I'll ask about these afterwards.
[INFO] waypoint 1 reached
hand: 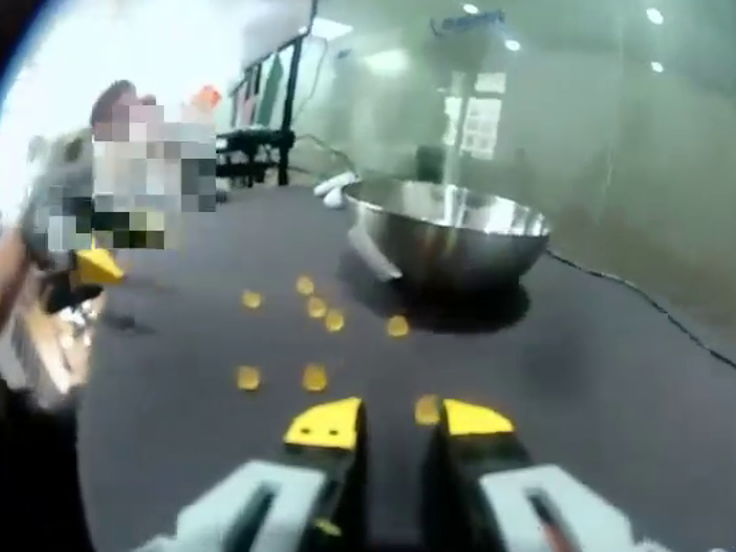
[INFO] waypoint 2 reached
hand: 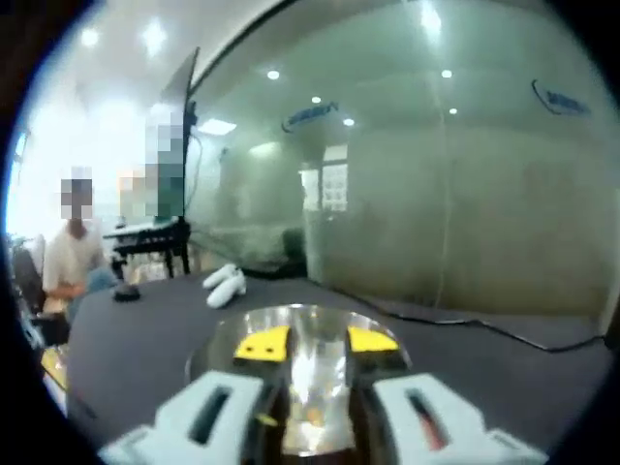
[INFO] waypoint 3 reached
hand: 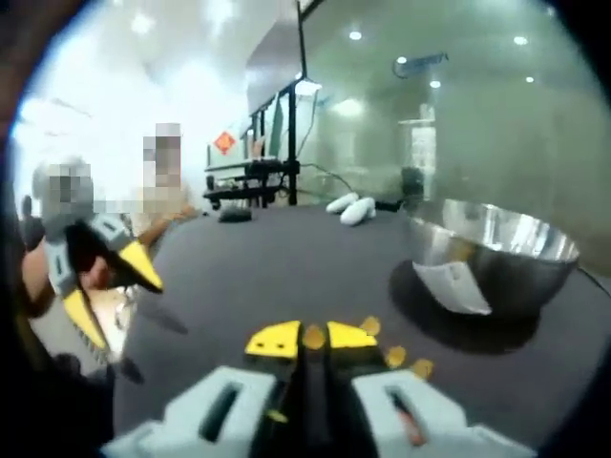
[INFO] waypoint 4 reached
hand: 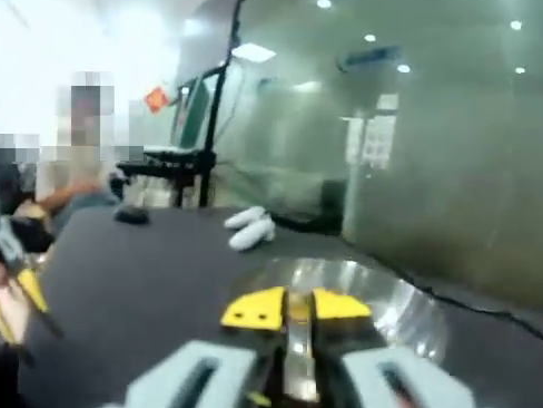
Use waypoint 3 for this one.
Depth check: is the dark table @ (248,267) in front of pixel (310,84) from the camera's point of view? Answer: yes
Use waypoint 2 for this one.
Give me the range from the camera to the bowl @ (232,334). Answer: approx. 19.1 centimetres
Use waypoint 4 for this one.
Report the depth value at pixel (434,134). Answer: approx. 41.2 centimetres
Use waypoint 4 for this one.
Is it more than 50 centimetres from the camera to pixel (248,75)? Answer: yes
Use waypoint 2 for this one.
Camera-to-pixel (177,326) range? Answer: approx. 30.1 centimetres
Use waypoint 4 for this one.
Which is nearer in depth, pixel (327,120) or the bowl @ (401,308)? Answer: the bowl @ (401,308)
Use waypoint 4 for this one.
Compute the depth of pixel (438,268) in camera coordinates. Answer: approx. 41.6 centimetres
